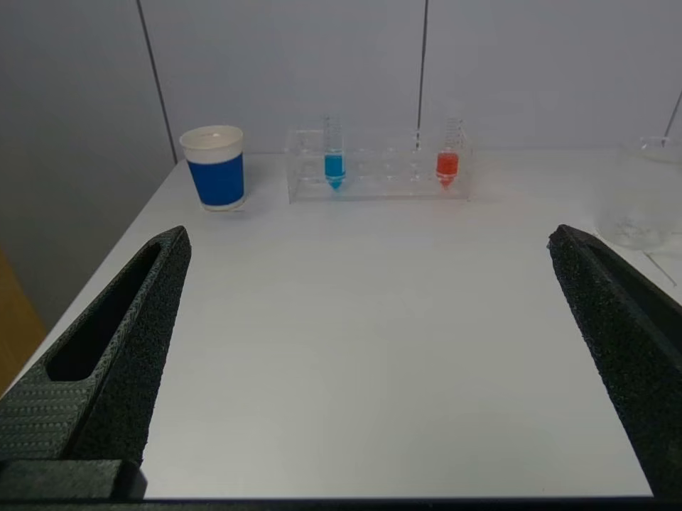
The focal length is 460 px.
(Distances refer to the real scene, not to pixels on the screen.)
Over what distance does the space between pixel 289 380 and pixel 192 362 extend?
0.292ft

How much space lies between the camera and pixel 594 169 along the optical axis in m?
0.674

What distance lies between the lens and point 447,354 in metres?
0.390

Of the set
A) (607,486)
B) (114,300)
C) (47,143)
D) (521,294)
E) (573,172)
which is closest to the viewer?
(114,300)

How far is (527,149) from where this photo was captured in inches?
29.30

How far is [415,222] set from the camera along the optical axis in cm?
56.5

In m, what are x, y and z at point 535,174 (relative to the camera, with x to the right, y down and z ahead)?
(0.283, -0.118, 0.666)

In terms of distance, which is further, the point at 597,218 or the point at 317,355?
the point at 597,218

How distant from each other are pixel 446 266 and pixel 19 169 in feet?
2.654

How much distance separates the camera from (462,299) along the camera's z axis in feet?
1.468

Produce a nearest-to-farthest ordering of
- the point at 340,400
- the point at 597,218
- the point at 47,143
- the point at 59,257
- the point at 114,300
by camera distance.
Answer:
the point at 114,300 → the point at 340,400 → the point at 597,218 → the point at 47,143 → the point at 59,257

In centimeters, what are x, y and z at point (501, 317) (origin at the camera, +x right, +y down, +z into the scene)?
(14.9, 5.8, 42.5)

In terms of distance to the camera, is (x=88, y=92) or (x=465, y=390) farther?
(x=88, y=92)

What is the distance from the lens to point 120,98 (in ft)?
2.416

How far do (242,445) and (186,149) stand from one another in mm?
367

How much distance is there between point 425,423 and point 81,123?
2.468 ft

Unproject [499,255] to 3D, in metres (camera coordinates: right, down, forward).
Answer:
(0.174, 0.000, 0.503)

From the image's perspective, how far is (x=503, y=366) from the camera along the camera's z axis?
1.241 feet

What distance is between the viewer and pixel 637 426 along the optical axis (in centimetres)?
8.6

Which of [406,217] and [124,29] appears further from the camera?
[124,29]

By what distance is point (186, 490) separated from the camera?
0.996ft

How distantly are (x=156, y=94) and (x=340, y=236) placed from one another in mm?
417

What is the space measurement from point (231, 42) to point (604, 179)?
0.575 metres
